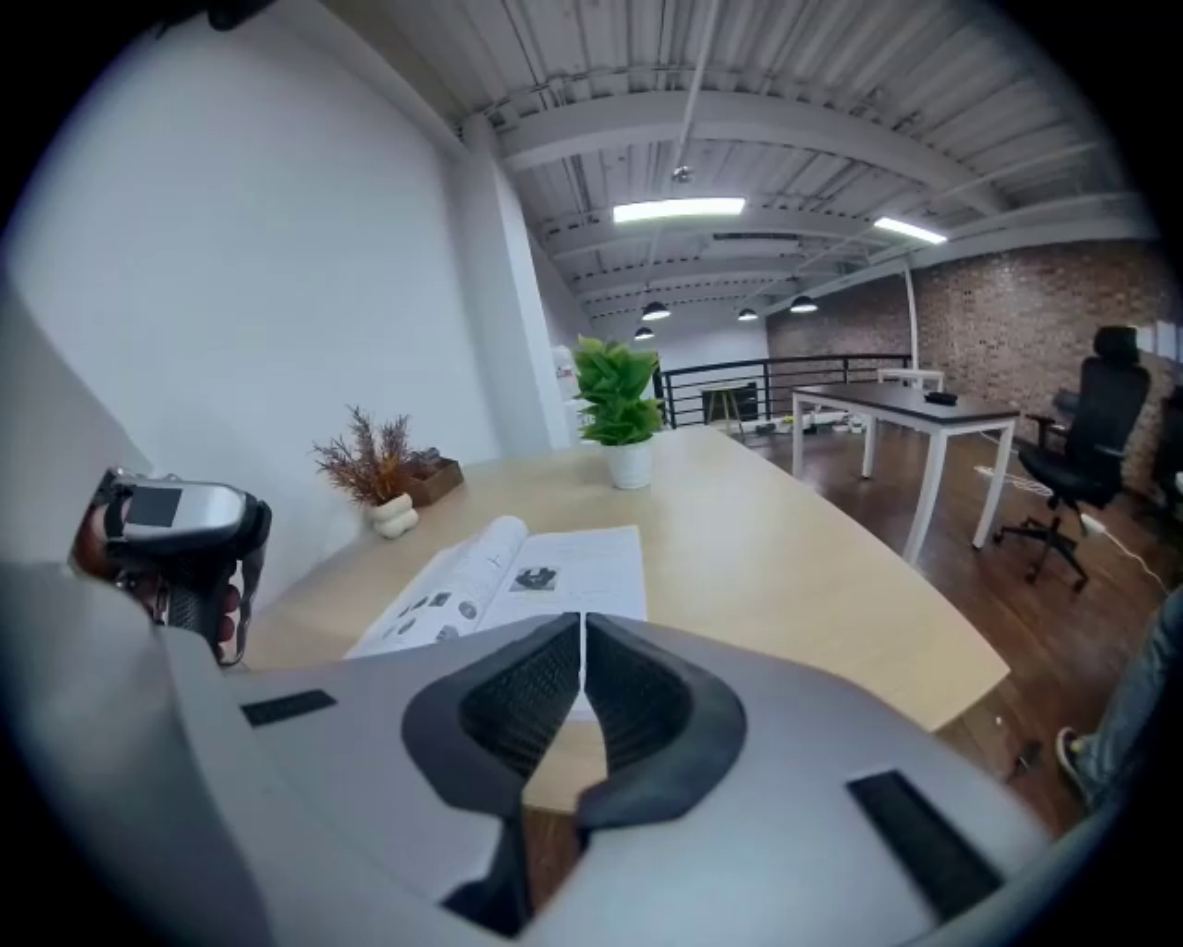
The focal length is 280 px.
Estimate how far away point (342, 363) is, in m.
0.589
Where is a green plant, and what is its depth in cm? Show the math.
Location: (614, 372)
Opposite edges: (614, 343), (623, 445)
Apparent size = √((623 − 614)² + (445 − 343)²) = 102 px
Physical size ≈ 18.3 cm
Distance = focal length × physical size ÷ apparent size = 280 × 18.3 ÷ 102 = 50.2 cm
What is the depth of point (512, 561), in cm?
36.2
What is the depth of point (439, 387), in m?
1.048
